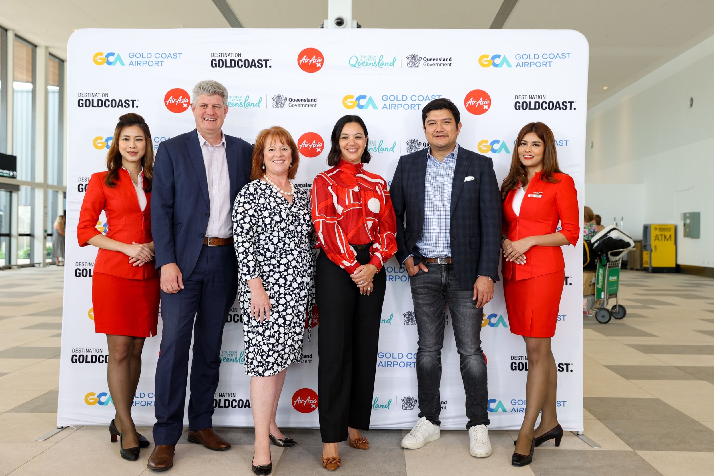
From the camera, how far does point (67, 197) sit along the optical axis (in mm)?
2920

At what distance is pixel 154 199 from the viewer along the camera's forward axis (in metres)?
2.54

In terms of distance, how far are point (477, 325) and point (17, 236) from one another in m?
15.3

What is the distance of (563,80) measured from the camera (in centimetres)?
307

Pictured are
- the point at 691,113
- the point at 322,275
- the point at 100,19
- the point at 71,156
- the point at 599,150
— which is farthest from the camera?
the point at 599,150

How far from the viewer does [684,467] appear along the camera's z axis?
2.54m

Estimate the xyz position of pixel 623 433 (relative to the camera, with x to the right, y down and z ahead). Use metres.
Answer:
(1.66, 1.21, 3.03)

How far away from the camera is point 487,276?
8.86 ft

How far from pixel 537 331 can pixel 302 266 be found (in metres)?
1.33

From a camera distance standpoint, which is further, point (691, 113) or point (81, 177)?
point (691, 113)

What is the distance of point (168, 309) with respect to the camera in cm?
257

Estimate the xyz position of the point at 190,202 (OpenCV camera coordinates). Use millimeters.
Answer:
(-880, -188, 2576)

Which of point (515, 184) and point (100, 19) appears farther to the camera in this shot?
point (100, 19)

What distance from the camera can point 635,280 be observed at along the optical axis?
508 inches

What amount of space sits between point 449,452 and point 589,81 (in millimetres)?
16824

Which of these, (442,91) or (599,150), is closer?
(442,91)

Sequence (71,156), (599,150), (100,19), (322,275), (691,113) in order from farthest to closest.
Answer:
(599,150) > (691,113) > (100,19) > (71,156) > (322,275)

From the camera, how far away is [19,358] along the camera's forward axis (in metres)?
4.64

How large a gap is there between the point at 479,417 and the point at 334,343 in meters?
0.98

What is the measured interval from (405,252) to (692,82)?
14.4 metres

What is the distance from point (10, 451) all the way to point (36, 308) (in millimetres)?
5630

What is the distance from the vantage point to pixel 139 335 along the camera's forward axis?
8.63 feet

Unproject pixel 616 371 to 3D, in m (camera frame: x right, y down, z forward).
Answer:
(2.40, 1.24, 4.50)
